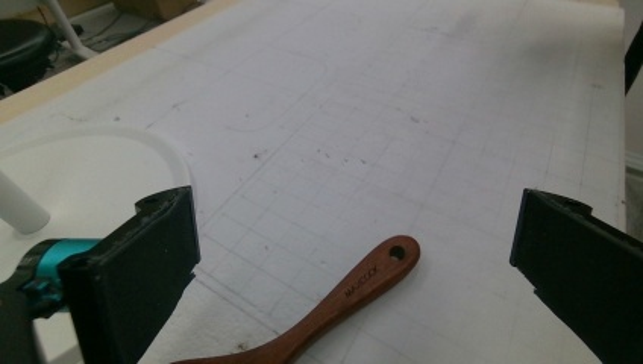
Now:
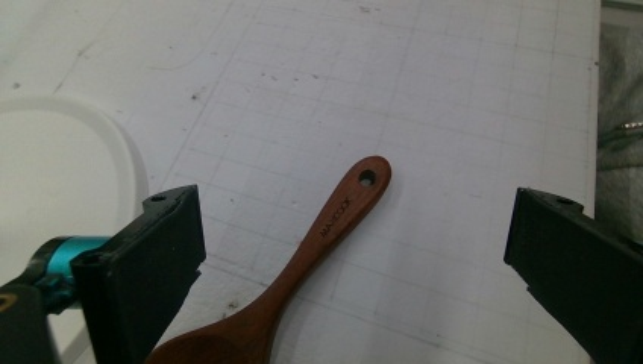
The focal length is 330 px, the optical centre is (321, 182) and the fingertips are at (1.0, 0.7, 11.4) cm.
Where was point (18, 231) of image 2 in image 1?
[73, 230]
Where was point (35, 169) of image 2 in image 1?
[107, 182]
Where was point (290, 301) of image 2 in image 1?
[300, 354]
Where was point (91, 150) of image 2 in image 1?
[159, 177]
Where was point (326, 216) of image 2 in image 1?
[353, 278]
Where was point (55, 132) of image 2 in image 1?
[134, 157]
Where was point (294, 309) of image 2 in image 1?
out of view
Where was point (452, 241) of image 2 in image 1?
[473, 334]
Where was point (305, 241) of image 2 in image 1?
[327, 299]
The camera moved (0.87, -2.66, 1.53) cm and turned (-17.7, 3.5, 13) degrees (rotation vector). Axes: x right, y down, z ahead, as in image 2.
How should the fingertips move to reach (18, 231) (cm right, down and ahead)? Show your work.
Match in image 1: (73, 230)
Lens distortion: small
Without the rotation = (73, 230) rotated by (17.7, -3.5, -13) degrees = (53, 187)
Disparity in y = 187 - 231 = -44 px
Pixels from centre = 187 - 182 = 5 px
Depth = (focal length · move down - pixels from centre · move ahead) / disparity = (330 · (-2.66) - 5 · 1.53) / (-44) = (-877.8 - 7.65) / (-44) = -885.45 / (-44) = 20.1 cm
Right of the camera = (x - centre x) · depth / focal length = (18 - 321) · 20.1 / 330 = -18.5 cm
Down from the camera = (y - centre y) · depth / focal length = (231 - 182) · 20.1 / 330 = 3.0 cm
Offset = (right, down, depth) - fingertips = (-18.5, 3.0, 20.1) - (1.0, 0.7, 11.4) = (-19.5, 2.3, 8.7) cm
Between the fingers? no
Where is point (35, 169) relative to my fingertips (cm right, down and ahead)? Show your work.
Match in image 1: (107, 182)
Lens distortion: small
Without the rotation = (107, 182) rotated by (17.7, -3.5, -13) degrees = (65, 131)
Disparity in y = 131 - 169 = -38 px
Pixels from centre = 131 - 182 = -51 px
Depth = (focal length · move down - pixels from centre · move ahead) / disparity = (330 · (-2.66) - (-51) · 1.53) / (-38) = (-877.8 - (-78.03)) / (-38) = -799.77 / (-38) = 21.0 cm
Right of the camera ≈ -18.4 cm
Down from the camera ≈ -0.8 cm
Offset = (right, down, depth) - fingertips = (-18.4, -0.8, 21.0) - (1.0, 0.7, 11.4) = (-19.4, -1.5, 9.6) cm
Between the fingers? no
